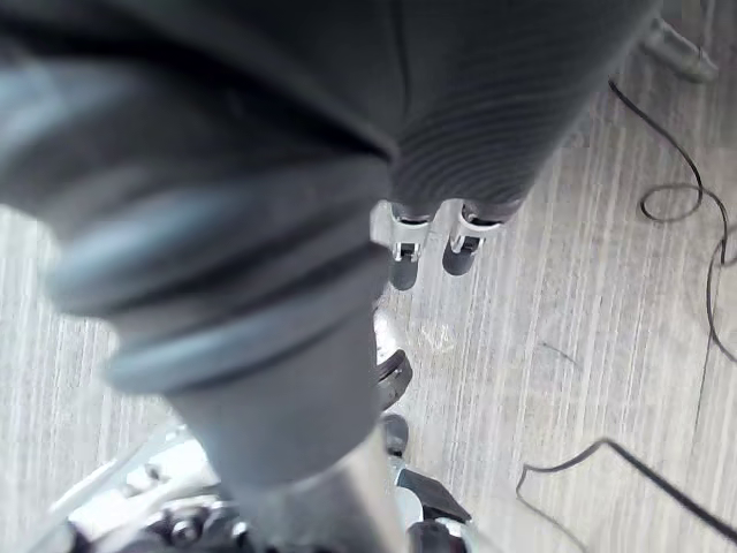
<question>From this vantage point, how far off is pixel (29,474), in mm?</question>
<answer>approx. 538 mm</answer>
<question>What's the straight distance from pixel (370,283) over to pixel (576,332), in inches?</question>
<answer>approx. 25.1 in</answer>
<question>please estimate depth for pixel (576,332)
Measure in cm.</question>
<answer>approx. 58.6 cm</answer>
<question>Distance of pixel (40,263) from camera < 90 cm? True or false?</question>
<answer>true</answer>
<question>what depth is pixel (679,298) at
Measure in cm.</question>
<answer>approx. 58.3 cm</answer>
